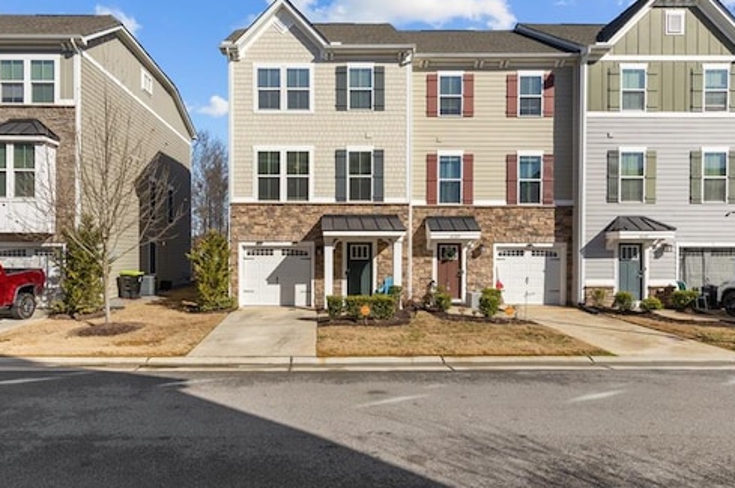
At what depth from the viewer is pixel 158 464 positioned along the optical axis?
4260 mm

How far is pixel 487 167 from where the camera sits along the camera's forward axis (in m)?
17.9

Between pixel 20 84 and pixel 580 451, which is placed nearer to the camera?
pixel 580 451

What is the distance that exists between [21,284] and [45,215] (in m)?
2.77

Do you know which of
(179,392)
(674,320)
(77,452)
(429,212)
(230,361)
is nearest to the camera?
(77,452)

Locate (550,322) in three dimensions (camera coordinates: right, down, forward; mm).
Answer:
(5328, 2316, 14162)

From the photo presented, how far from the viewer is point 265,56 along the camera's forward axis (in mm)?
16465

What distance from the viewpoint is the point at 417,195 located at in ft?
57.7

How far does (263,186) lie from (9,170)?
28.0ft

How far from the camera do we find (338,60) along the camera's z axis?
55.1 feet

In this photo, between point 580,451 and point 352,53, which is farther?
point 352,53

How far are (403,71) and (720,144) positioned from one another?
1166 centimetres

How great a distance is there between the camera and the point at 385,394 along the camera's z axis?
6864 mm

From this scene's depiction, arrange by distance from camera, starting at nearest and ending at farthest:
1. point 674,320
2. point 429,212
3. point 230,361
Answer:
point 230,361, point 674,320, point 429,212

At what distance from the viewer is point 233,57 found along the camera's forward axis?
16249 millimetres

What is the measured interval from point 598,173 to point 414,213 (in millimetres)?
6711

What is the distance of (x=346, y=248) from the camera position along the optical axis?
16.7 m

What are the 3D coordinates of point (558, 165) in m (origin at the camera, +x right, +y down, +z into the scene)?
(7.01, -2.88, 18.15)

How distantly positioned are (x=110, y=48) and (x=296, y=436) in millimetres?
18932

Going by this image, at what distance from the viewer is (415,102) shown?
17667mm

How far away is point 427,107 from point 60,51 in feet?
43.5

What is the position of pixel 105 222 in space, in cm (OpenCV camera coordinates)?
(-757, -61, 1281)

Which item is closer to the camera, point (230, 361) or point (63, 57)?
point (230, 361)
